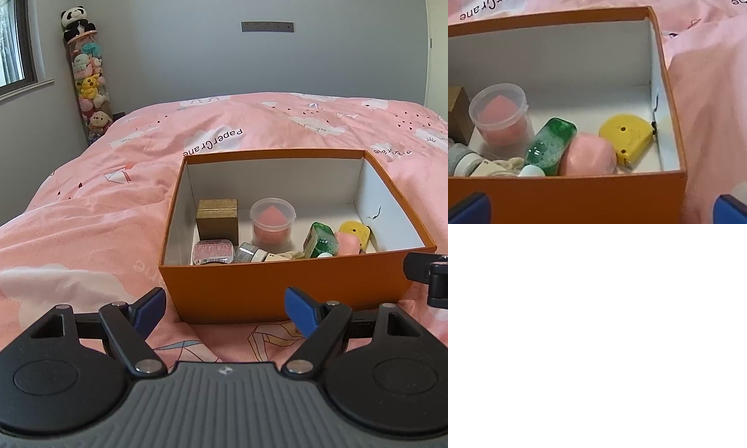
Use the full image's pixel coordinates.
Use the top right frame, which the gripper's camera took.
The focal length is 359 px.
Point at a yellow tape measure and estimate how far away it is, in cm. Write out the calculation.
Pixel: (625, 136)
Edges: (605, 121), (645, 152)
Span in the image = sqrt((645 - 605)**2 + (152 - 121)**2) = 51 px
Physical span ~ 5.6 cm
Depth = focal length * physical span / span in the image = 359 * 5.6 / 51 = 39.4 cm
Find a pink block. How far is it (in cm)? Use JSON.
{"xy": [587, 156], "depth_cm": 32.7}
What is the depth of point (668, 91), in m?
0.280
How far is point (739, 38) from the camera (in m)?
0.384
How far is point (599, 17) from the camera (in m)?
0.382
